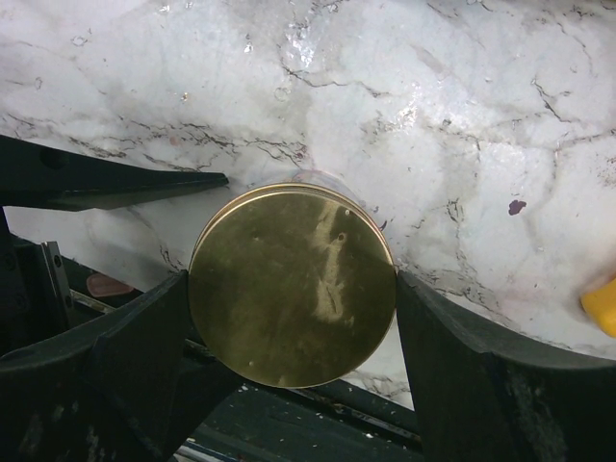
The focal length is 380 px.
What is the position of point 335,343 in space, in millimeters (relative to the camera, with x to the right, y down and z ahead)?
(10, 43, 148)

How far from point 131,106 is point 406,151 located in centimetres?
14.5

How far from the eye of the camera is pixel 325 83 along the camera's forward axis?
0.188m

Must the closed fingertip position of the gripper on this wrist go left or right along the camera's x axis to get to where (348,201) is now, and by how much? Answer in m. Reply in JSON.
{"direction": "right", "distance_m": 0.020}

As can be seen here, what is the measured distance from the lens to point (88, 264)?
8.58 inches

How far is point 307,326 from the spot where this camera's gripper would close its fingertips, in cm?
1.7

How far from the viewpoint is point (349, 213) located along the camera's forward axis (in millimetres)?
138

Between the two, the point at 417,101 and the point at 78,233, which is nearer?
the point at 417,101

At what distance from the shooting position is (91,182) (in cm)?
14.0

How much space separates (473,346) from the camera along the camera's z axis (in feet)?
0.265

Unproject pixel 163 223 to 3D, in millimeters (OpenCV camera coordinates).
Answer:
(-83, -6, 210)

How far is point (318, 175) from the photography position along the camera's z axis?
0.201 meters

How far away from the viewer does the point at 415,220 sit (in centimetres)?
20.6

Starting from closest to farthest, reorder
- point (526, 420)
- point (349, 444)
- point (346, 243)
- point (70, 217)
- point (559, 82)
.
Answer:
point (526, 420) → point (346, 243) → point (559, 82) → point (70, 217) → point (349, 444)

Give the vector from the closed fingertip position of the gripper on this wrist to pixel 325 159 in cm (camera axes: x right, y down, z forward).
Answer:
(1.4, -5.9, 5.0)

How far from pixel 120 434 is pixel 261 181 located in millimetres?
138

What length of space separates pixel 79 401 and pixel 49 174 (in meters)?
0.087

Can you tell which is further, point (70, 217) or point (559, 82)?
point (70, 217)

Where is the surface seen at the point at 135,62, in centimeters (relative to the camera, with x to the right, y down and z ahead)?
(-8.8, -8.6, 18.8)

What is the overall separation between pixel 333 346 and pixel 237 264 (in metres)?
0.050

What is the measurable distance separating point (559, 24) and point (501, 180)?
7.7 centimetres

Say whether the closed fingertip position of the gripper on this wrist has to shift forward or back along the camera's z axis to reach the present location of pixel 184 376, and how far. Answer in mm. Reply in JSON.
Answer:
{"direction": "forward", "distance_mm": 36}

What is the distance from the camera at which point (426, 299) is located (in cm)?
11.4

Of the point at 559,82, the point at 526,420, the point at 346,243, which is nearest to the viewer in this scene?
the point at 526,420

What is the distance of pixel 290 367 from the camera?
5.92 inches

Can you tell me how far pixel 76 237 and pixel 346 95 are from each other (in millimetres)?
170

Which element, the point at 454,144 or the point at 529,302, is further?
the point at 529,302
